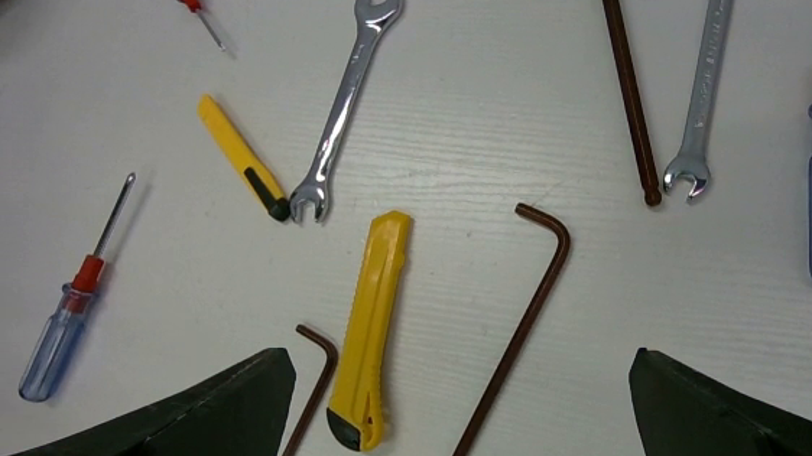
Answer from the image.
| TCP lateral offset to the silver wrench at pixel (x=344, y=100) (cm) | 7 to the left |
| L/R of the yellow knife at pixel (x=369, y=329) w.r.t. gripper | left |
| the dark bent key at pixel (x=516, y=338) L/R | right |
